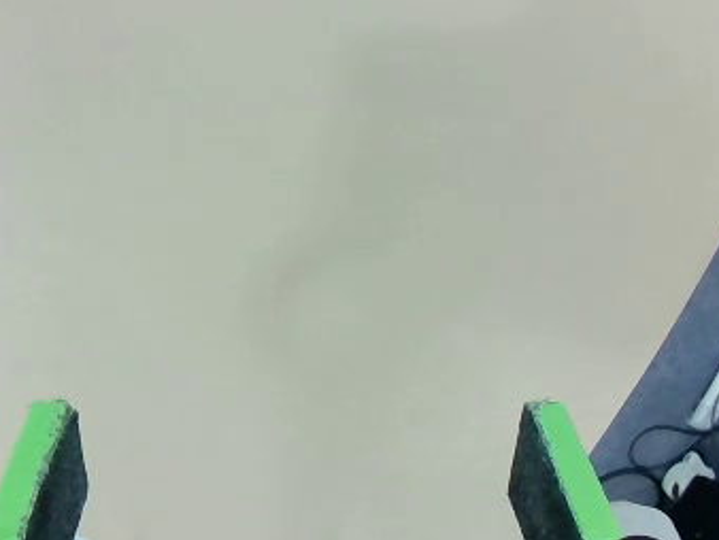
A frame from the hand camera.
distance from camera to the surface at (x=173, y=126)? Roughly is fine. 324 mm
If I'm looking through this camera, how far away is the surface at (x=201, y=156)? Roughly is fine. 330 mm
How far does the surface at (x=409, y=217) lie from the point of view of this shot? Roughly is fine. 354 mm
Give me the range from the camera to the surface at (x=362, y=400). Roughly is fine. 379 mm
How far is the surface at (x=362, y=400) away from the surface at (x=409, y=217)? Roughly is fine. 94 mm
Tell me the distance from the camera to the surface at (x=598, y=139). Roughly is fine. 358 mm
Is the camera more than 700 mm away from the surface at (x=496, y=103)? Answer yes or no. No
